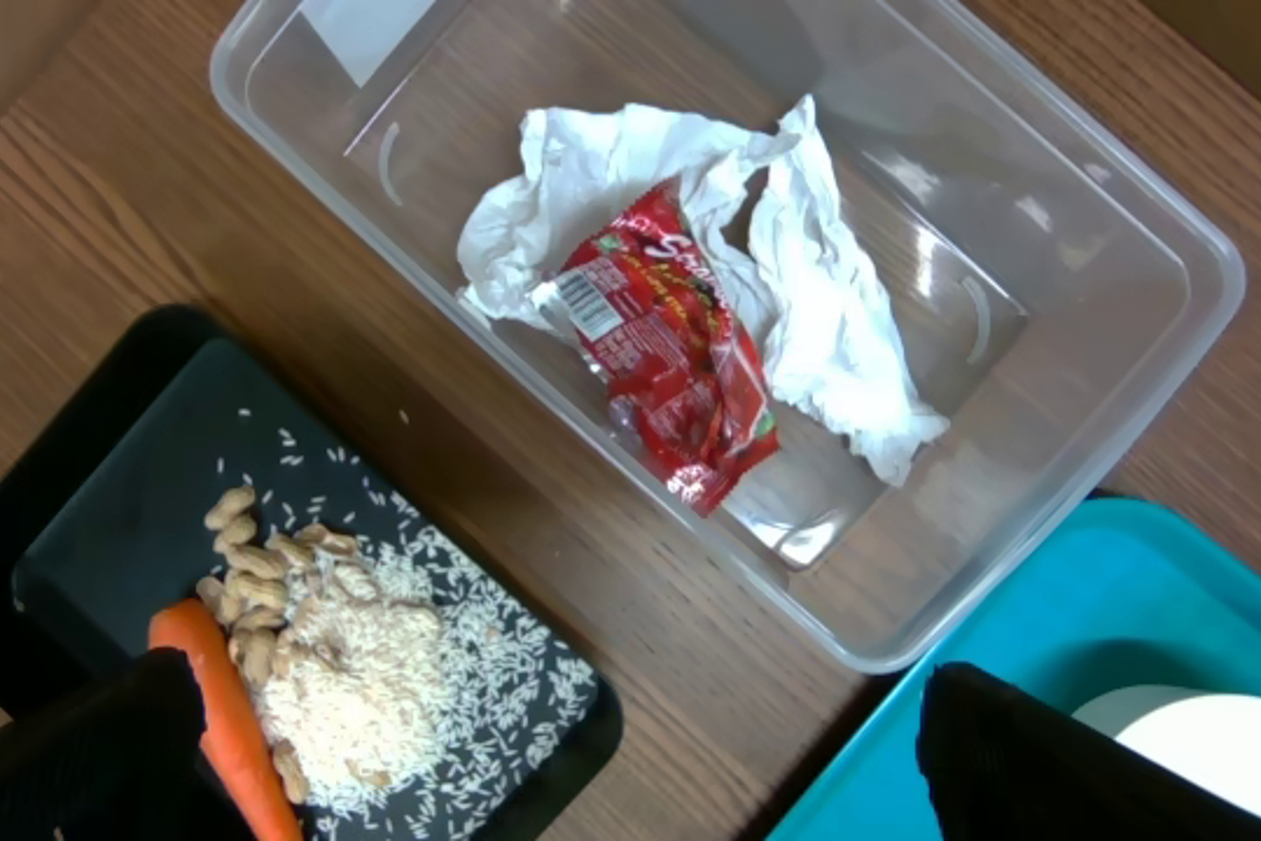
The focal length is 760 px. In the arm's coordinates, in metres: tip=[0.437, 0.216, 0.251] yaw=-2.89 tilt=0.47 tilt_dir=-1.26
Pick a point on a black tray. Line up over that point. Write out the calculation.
Black tray: pixel (38, 594)
Going straight down, the gripper lands at: (576, 505)
Gap right in the picture ≈ -0.257 m
Gap up in the picture ≈ -0.048 m
Picture right, in the arm's axes = (cos(yaw), sin(yaw)) = (cos(-2.89), sin(-2.89)) = (-0.969, -0.249)
Picture up, in the arm's axes = (-sin(yaw), cos(yaw)) = (0.249, -0.969)
Move = gap right · picture right + gap up · picture up = -0.257 · (-0.969, -0.249) + (-0.048) · (0.249, -0.969) = (0.237, 0.111) m
Goal = tip + move = (0.437, 0.216) + (0.237, 0.111) = (0.674, 0.327) m
Distance to move = √(0.237² + 0.111²) = 0.262 m
Lined up already (within 0.02 m)? 0.262 ≥ 0.02, so no
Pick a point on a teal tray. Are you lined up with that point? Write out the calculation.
Teal tray: pixel (1129, 608)
Going straight down, the gripper lands at: (576, 505)
Gap right in the picture ≈ 0.246 m
Gap up in the picture ≈ -0.043 m
Picture right, in the arm's axes = (cos(yaw), sin(yaw)) = (cos(-2.89), sin(-2.89)) = (-0.969, -0.249)
Picture up, in the arm's axes = (-sin(yaw), cos(yaw)) = (0.249, -0.969)
Move = gap right · picture right + gap up · picture up = 0.246 · (-0.969, -0.249) + (-0.043) · (0.249, -0.969) = (-0.249, -0.020) m
Goal = tip + move = (0.437, 0.216) + (-0.249, -0.020) = (0.188, 0.196) m
Distance to move = √((-0.249)² + (-0.020)²) = 0.250 m
Lined up (within 0.02 m)? 0.250 ≥ 0.02, so no
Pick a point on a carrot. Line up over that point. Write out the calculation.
Carrot: pixel (183, 629)
Going straight down, the gripper lands at: (576, 505)
Gap right in the picture ≈ -0.171 m
Gap up in the picture ≈ -0.055 m
Picture right, in the arm's axes = (cos(yaw), sin(yaw)) = (cos(-2.89), sin(-2.89)) = (-0.969, -0.249)
Picture up, in the arm's axes = (-sin(yaw), cos(yaw)) = (0.249, -0.969)
Move = gap right · picture right + gap up · picture up = -0.171 · (-0.969, -0.249) + (-0.055) · (0.249, -0.969) = (0.152, 0.096) m
Goal = tip + move = (0.437, 0.216) + (0.152, 0.096) = (0.589, 0.312) m
Distance to move = √(0.152² + 0.096²) = 0.180 m
Lined up already (within 0.02 m)? 0.180 ≥ 0.02, so no
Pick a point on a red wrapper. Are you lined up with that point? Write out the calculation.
Red wrapper: pixel (636, 288)
Going straight down, the gripper lands at: (576, 505)
Gap right in the picture ≈ 0.023 m
Gap up in the picture ≈ 0.089 m
Picture right, in the arm's axes = (cos(yaw), sin(yaw)) = (cos(-2.89), sin(-2.89)) = (-0.969, -0.249)
Picture up, in the arm's axes = (-sin(yaw), cos(yaw)) = (0.249, -0.969)
Move = gap right · picture right + gap up · picture up = 0.023 · (-0.969, -0.249) + 0.089 · (0.249, -0.969) = (0.000, -0.092) m
Goal = tip + move = (0.437, 0.216) + (0.000, -0.092) = (0.437, 0.124) m
Distance to move = √(0.000² + (-0.092)²) = 0.092 m
Lined up (within 0.02 m)? 0.092 ≥ 0.02, so no
